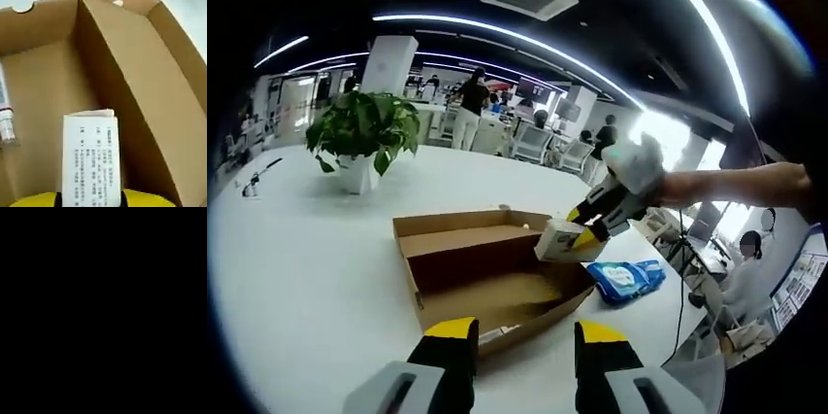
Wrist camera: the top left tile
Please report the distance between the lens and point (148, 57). 283 mm
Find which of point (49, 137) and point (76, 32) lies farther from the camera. point (76, 32)
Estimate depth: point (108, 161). 104 mm
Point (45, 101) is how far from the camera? 293 mm
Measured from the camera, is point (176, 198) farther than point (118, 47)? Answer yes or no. no
